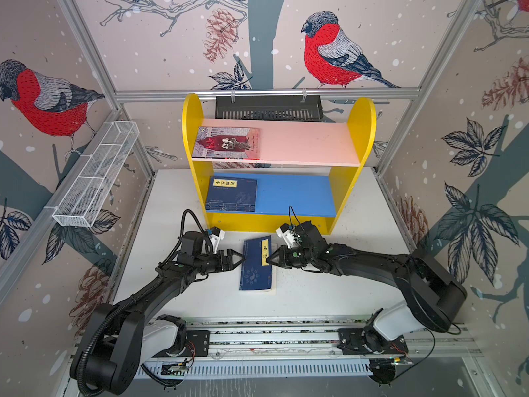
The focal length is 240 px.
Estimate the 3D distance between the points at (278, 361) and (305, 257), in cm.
31.9
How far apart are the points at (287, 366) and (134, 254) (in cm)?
67.6
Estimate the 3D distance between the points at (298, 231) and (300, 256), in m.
0.088
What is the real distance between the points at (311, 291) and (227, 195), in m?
0.457
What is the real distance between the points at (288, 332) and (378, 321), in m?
0.284
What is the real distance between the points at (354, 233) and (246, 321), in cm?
55.0
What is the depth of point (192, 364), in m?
0.708
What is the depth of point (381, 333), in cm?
62.6
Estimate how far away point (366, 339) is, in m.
0.673
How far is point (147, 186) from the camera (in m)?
1.230
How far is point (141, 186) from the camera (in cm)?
120.6
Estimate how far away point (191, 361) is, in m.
0.713
